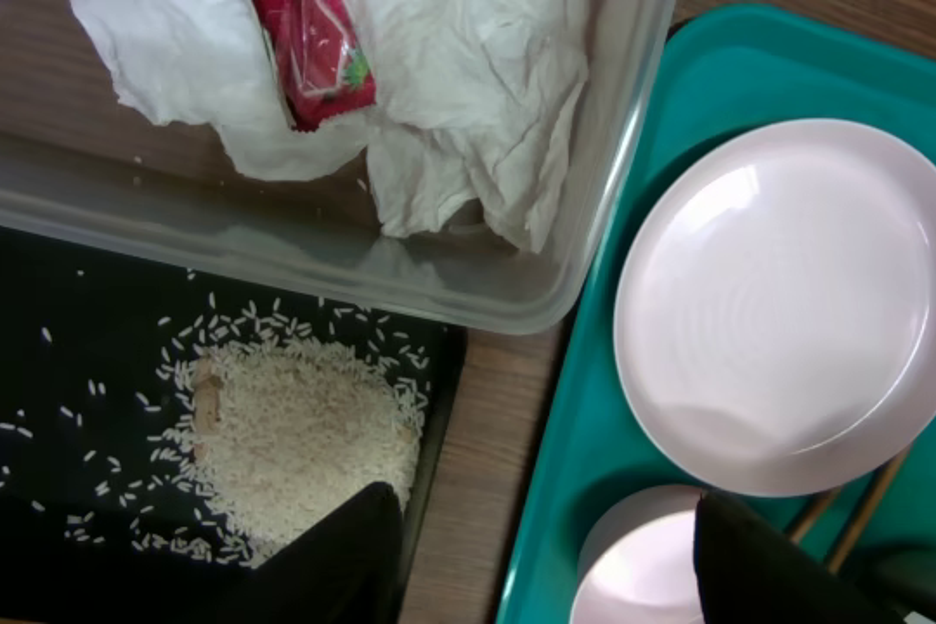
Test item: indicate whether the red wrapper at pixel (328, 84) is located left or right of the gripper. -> Going by the photo, left.
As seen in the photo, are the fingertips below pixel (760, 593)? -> No.
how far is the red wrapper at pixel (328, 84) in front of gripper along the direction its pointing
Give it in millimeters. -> 163 mm or so.
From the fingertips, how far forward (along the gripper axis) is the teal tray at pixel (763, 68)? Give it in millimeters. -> About 219 mm, forward only.
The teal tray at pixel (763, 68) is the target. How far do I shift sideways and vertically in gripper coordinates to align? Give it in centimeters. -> Shift 10.1 cm right and 6.0 cm up.
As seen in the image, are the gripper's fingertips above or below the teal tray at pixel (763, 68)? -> The gripper's fingertips appear below the teal tray at pixel (763, 68) in the image.
